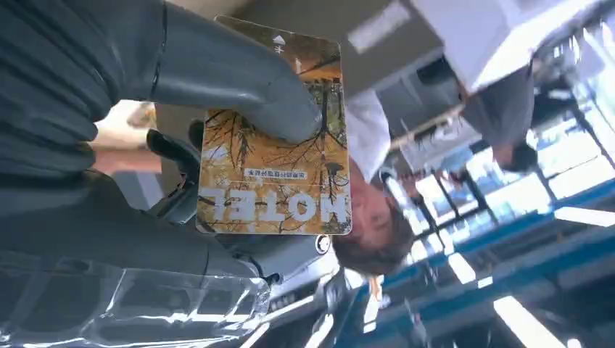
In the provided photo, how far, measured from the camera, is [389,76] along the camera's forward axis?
320mm

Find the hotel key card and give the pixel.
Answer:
[273, 143]
